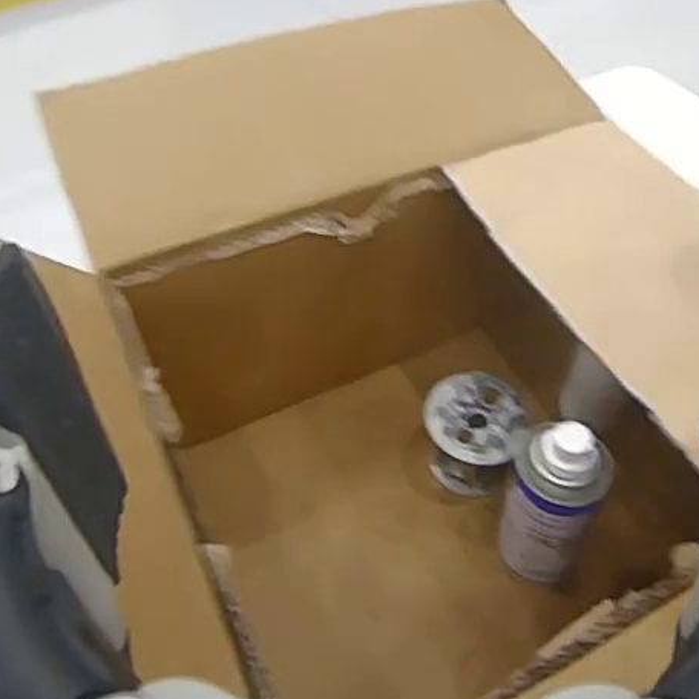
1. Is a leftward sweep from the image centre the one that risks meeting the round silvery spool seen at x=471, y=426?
no
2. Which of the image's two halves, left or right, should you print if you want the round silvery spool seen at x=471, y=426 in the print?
right
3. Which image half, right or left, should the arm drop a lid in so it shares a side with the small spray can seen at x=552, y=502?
right
